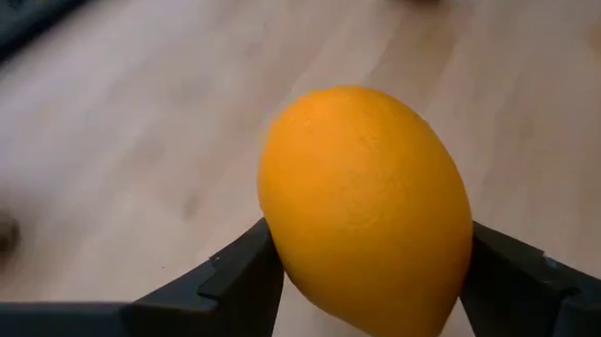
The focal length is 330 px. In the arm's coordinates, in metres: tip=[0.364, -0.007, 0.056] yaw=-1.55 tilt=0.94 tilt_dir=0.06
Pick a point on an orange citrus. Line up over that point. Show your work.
Orange citrus: at (362, 209)
Spot straight below the gripper: (362, 235)
Offset right in the picture ≈ -0.001 m
Offset up in the picture ≈ -0.011 m, after correcting for the viewing angle (in raw pixels, the point is above the landing spot)
Picture right, in the arm's axes = (cos(yaw), sin(yaw)) = (cos(-1.55), sin(-1.55)) = (0.021, -1.000)
Picture up, in the arm's axes = (-sin(yaw), cos(yaw)) = (1.000, 0.021)
Move = offset right * picture right + offset up * picture up = -0.001 * (0.021, -1.000) + (-0.011) * (1.000, 0.021) = (-0.011, 0.001) m
Target = tip + move = (0.364, -0.007) + (-0.011, 0.001) = (0.353, -0.006) m
Length of the move = sqrt((-0.011)^2 + 0.001^2) = 0.011 m
Already lined up (within 0.02 m)? 0.011 < 0.02, so yes
